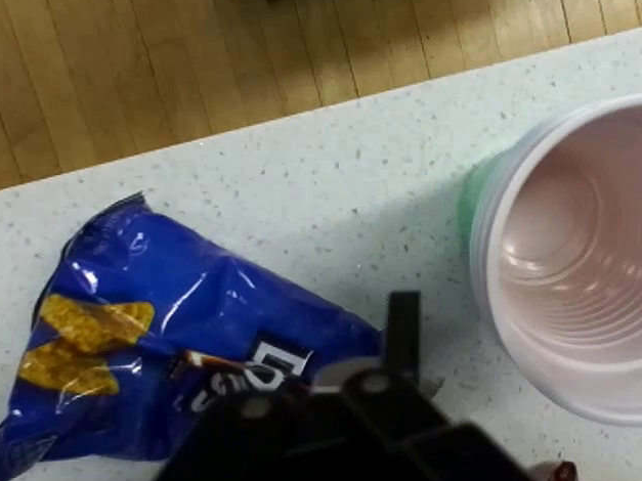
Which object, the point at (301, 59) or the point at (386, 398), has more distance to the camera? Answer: the point at (301, 59)
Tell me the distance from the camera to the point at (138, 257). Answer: 298 mm
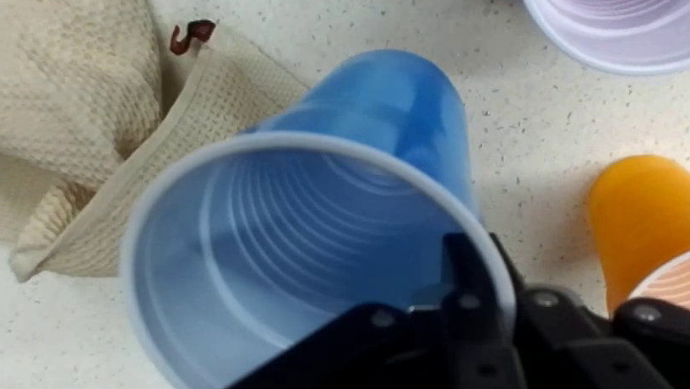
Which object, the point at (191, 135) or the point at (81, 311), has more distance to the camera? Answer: the point at (81, 311)
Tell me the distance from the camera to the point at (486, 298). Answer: 128 mm
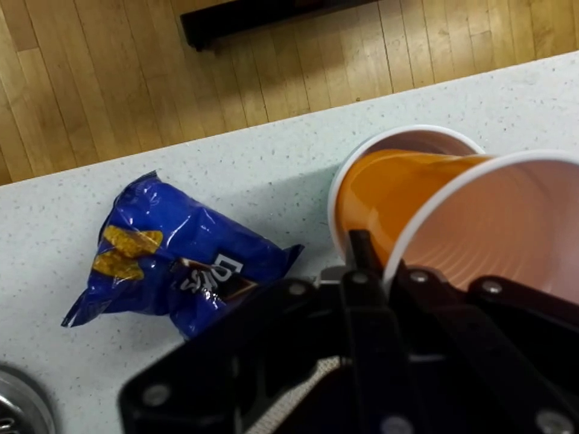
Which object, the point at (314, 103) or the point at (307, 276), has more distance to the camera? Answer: the point at (314, 103)
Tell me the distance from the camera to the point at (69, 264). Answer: 348 mm
